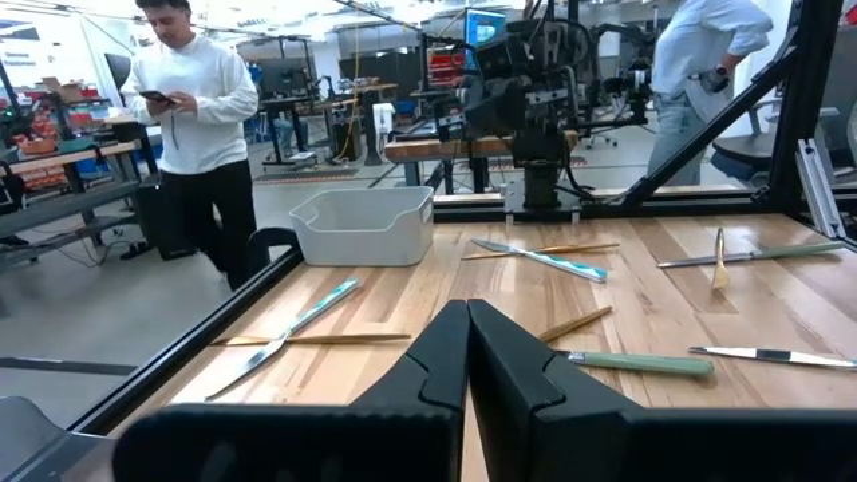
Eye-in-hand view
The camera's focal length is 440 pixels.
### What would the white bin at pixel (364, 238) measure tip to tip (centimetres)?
I'd guess 19.9 cm.

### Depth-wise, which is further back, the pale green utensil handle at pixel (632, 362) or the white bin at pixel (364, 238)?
The white bin is the more distant one.

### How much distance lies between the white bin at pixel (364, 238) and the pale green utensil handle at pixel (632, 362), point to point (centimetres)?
Around 37.2 cm, point to point.

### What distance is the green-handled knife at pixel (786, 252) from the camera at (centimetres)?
It's 52.6 cm away.

